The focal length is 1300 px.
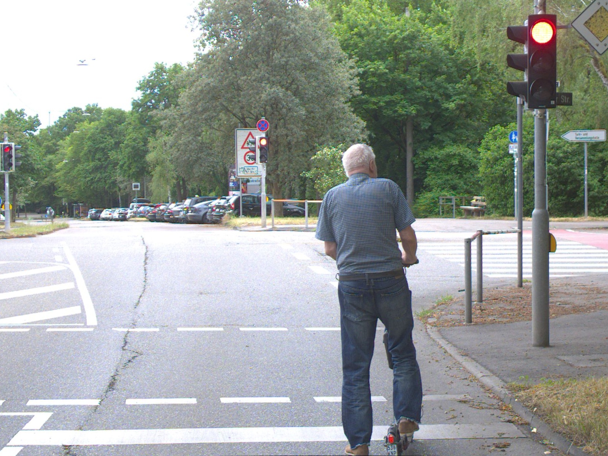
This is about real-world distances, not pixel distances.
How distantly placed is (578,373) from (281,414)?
109 inches

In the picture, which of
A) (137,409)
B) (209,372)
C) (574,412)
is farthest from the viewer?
(209,372)

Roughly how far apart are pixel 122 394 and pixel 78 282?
1039 cm

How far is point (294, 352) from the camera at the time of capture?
12.6m

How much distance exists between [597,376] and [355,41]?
52814mm

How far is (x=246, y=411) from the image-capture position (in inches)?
366

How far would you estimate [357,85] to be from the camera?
51662 mm

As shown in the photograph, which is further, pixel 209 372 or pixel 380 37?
pixel 380 37

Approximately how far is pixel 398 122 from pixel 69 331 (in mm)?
52087

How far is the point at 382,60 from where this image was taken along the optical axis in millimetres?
61631

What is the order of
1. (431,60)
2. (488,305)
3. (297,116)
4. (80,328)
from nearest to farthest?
(80,328), (488,305), (297,116), (431,60)

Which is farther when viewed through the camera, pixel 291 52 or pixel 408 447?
pixel 291 52

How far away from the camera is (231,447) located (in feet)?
26.2

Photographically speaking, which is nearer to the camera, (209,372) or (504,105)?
(209,372)

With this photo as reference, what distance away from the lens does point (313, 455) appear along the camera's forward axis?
7809 mm

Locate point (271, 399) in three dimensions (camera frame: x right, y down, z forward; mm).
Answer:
(-242, 1283, 9809)

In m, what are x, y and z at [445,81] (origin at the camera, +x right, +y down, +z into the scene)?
(6.66, -6.86, 61.09)

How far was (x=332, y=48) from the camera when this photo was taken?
173 ft

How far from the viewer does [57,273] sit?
2194 cm

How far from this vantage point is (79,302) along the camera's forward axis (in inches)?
688

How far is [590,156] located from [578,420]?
36408 millimetres

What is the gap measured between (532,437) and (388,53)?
53.7 meters

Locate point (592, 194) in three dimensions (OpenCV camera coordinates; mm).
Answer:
(9625, -1103, 43296)
